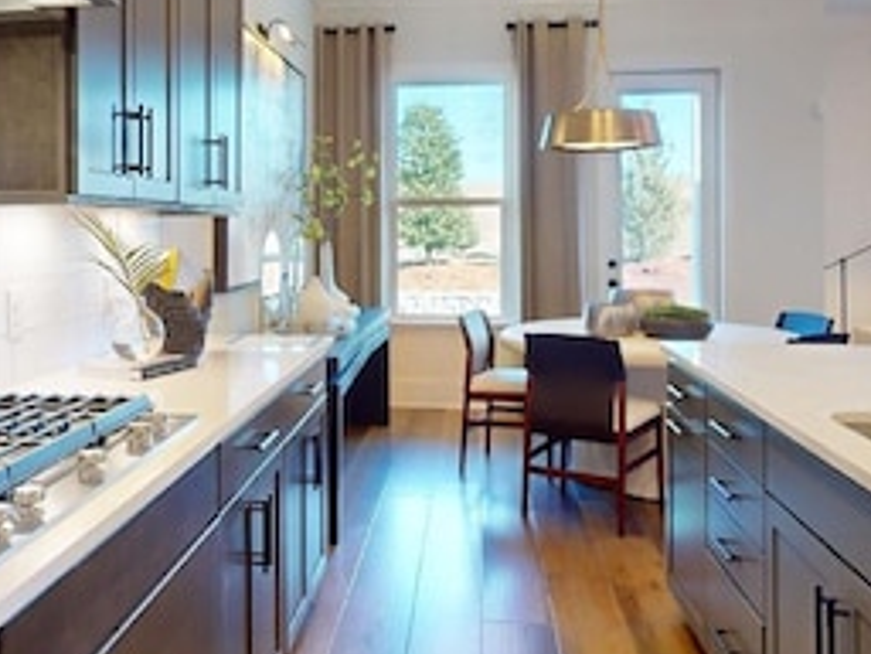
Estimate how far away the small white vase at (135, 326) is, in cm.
249.0
